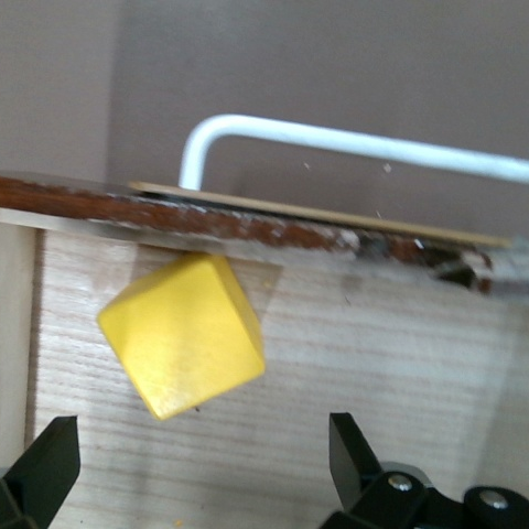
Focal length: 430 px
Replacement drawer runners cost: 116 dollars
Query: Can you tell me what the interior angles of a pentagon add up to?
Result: The interior angles of a pentagon add up to 540 degrees.
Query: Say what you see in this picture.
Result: A yellow block lies on a pale wooden surface beside a worn brown edge, with a white bar beyond it and black gripper fingers at the bottom.
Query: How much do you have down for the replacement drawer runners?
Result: The replacement drawer runners cost 116 dollars.
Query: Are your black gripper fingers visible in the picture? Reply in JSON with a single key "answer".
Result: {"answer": "yes"}
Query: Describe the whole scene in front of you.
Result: I'm looking down at a light, wood-grained surface, which looks like the inside of a drawer, with a yellow block resting on it. A worn, dark brown edge runs across the view, and beyond it are a white handle-like bar and a plain greyish-brown surface. Two black gripper fingers reach in from the bottom of the view.
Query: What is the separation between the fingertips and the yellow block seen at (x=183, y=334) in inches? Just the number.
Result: 1.4
